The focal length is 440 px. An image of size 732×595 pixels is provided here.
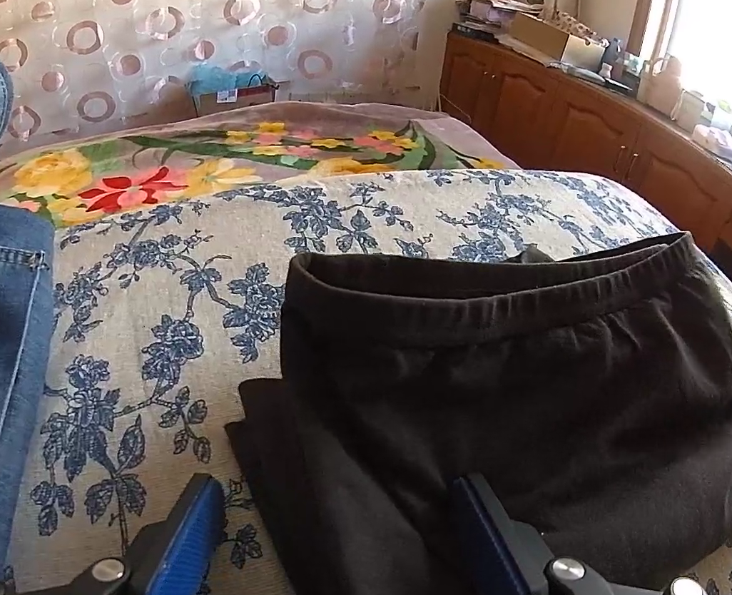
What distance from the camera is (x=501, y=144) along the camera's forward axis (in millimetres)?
1728

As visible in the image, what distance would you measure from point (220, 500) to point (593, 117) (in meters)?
1.59

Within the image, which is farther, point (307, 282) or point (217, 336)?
point (217, 336)

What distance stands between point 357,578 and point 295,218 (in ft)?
0.58

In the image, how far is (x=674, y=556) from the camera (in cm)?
8.7

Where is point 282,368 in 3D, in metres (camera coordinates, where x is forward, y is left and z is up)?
(0.122, 0.024, -0.020)

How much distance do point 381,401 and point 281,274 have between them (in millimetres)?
92

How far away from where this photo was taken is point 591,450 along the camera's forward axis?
0.11m

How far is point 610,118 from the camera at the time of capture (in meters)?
1.21

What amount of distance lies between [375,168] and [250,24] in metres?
1.13

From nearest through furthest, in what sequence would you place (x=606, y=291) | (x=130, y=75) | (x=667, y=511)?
(x=667, y=511), (x=606, y=291), (x=130, y=75)

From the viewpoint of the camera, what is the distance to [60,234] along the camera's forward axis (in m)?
0.20

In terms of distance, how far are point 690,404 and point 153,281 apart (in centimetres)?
21.6

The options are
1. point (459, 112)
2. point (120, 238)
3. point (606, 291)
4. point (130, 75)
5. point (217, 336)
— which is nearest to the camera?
point (606, 291)

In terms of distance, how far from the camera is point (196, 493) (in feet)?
0.30

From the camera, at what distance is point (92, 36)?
1.23 meters

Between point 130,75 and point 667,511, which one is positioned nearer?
point 667,511

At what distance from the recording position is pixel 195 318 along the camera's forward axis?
0.16 m

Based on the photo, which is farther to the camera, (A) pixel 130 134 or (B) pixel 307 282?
(A) pixel 130 134

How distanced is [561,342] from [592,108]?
1.51m

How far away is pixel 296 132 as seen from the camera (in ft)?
3.45

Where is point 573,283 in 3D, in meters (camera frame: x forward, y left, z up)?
(0.129, -0.066, 0.006)

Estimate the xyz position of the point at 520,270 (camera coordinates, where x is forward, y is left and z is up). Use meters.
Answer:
(0.133, -0.049, 0.010)
